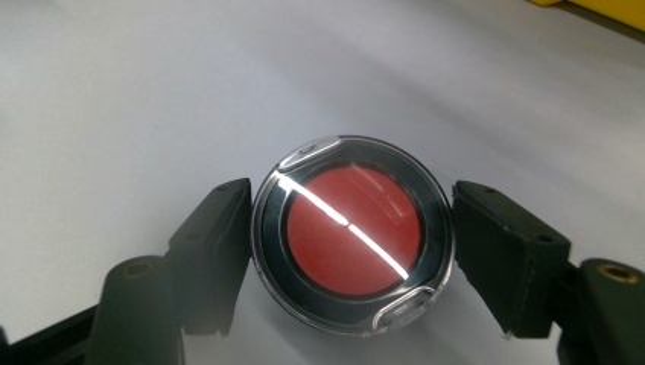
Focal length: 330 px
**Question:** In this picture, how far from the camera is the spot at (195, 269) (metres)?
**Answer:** 0.065m or so.

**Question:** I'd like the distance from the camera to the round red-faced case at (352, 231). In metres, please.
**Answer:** 0.083m from the camera.

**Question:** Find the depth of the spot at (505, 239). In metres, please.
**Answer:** The depth is 0.072m.

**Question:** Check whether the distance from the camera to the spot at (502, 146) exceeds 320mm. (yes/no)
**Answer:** no

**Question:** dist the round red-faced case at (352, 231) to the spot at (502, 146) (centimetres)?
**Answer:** Close to 9.7cm.

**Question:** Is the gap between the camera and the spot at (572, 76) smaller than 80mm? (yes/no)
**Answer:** no

